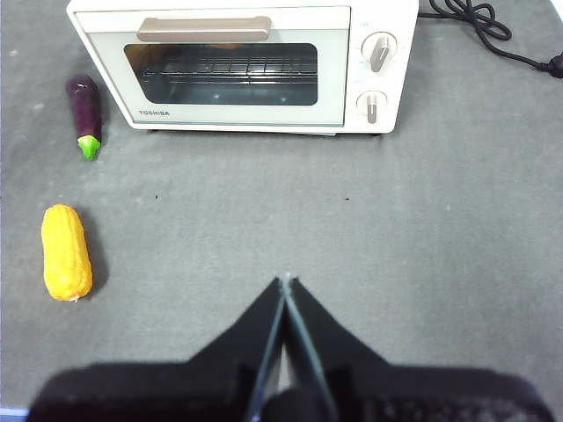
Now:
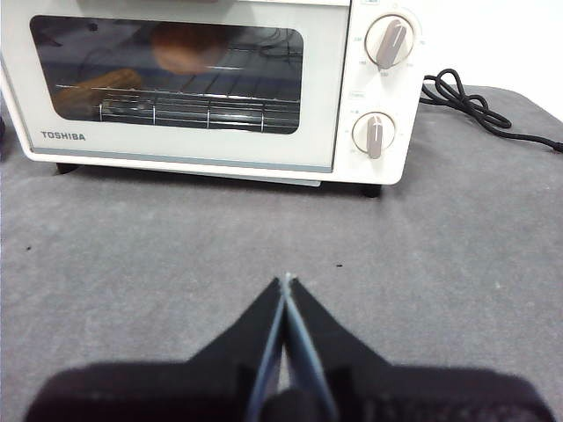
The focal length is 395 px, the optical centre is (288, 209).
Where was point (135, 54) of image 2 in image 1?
[199, 63]
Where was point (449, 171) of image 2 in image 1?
[440, 102]
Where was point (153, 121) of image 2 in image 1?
[214, 102]
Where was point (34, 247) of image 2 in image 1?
[159, 196]
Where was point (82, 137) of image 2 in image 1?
[167, 113]
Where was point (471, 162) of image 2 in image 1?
[462, 88]
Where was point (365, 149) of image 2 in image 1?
[366, 113]
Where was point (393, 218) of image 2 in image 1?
[388, 155]
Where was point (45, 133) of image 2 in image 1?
[141, 111]
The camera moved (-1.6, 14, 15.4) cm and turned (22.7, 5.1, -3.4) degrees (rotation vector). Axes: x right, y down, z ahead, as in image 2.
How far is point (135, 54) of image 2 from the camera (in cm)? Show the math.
Same point in image 1: (199, 63)
Lens distortion: small
With the camera's turn undone = (199, 63) rotated by (-22.7, -5.1, 3.4) degrees = (172, 219)
Parallax in y = 219 - 54 = 165 px
Pixels from centre = 219 - 209 = 10 px
Depth = (focal length * move down - pixels from centre * move ahead) / parallax = (395 * 14 - 10 * 15.4) / 165 = (5530 - 154) / 165 = 5376 / 165 = 32.6 cm
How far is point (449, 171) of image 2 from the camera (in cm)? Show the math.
Same point in image 1: (440, 102)
Lens distortion: small
With the camera's turn undone = (440, 102) rotated by (-22.7, -5.1, 3.4) degrees = (399, 270)
Parallax in y = 270 - 171 = 99 px
Pixels from centre = 270 - 209 = 61 px
Depth = (focal length * move down - pixels from centre * move ahead) / parallax = (395 * 14 - 61 * 15.4) / 99 = (5530 - 939.4) / 99 = 4590.6 / 99 = 46.4 cm
